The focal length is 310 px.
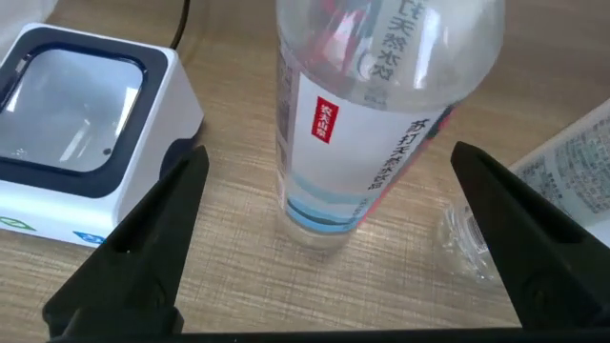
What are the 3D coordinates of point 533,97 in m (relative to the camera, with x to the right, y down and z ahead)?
(0.224, -0.071, 0.300)

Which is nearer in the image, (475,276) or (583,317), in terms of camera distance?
(583,317)

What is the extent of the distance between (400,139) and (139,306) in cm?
7.9

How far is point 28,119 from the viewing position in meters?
0.17

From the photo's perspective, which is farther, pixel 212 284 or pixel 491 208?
pixel 212 284

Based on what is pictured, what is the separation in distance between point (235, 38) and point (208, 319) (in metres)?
0.24

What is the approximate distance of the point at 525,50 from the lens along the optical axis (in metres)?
0.32

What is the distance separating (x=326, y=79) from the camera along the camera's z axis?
0.08 m

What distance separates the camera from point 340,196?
12.4cm

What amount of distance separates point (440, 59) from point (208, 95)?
8.65 inches

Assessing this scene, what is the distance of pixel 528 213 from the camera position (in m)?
0.08

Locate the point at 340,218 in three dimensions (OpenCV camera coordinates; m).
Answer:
(0.017, 0.023, 0.145)

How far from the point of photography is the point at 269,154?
0.25 meters

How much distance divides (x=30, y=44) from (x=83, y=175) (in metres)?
0.09

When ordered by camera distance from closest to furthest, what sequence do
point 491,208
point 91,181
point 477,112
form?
point 491,208 < point 91,181 < point 477,112

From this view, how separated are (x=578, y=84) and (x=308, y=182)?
34.4 centimetres

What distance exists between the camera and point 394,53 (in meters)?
0.07

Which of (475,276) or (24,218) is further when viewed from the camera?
(475,276)

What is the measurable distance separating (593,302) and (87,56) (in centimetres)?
24.3

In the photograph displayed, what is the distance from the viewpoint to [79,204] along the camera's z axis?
0.498ft

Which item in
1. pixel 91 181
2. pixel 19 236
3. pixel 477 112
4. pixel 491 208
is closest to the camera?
pixel 491 208

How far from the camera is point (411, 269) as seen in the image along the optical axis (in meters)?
0.22

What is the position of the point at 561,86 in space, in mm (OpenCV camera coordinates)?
(258, -84, 307)
